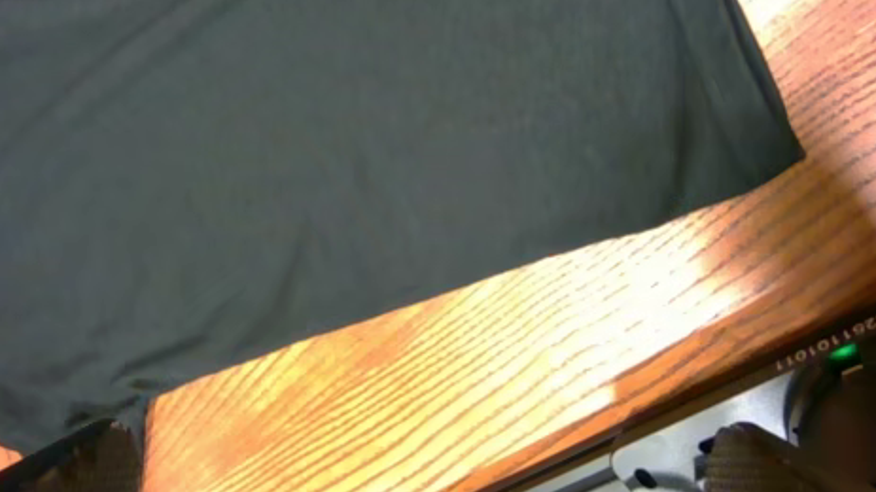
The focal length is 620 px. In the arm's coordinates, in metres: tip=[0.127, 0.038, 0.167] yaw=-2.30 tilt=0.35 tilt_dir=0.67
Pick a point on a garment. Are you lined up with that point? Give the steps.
Garment: at (224, 114)
Where the gripper would land: (574, 166)
Offset right in the picture ≈ -0.175 m
Offset up in the picture ≈ 0.008 m
Picture right, in the arm's axes = (cos(yaw), sin(yaw)) = (cos(-2.30), sin(-2.30)) = (-0.666, -0.746)
Picture up, in the arm's axes = (-sin(yaw), cos(yaw)) = (0.746, -0.666)
Move = offset right × picture right + offset up × picture up = -0.175 × (-0.666, -0.746) + 0.008 × (0.746, -0.666) = (0.123, 0.125) m
Goal = tip + move = (0.127, 0.038) + (0.123, 0.125) = (0.250, 0.163) m
Length of the move = √(0.123² + 0.125²) = 0.175 m
Lined up (within 0.02 m)? 0.175 ≥ 0.02, so no
